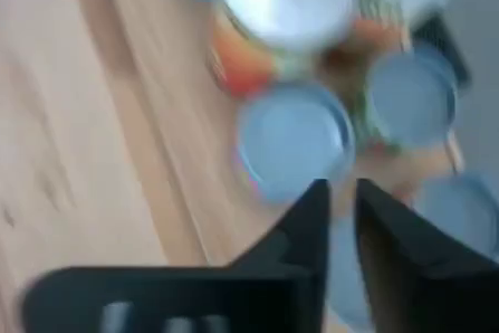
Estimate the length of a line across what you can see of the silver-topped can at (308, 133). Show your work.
Actual size ≈ 6.6 cm
Opposite edges: (239, 159), (349, 119)
Size in pixels = sqrt((349 - 239)^2 + (159 - 119)^2) = 117 px
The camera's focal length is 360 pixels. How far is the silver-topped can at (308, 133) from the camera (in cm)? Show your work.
Depth = focal length * actual size / size in pixels = 360 * 6.6 / 117 = 20.3 cm
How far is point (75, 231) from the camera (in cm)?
24.7
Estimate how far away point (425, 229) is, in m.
0.072
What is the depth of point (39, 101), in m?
0.259
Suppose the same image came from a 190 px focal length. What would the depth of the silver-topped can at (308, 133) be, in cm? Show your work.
Depth = focal length * actual size / size in pixels = 190 * 6.6 / 117 = 10.7 cm
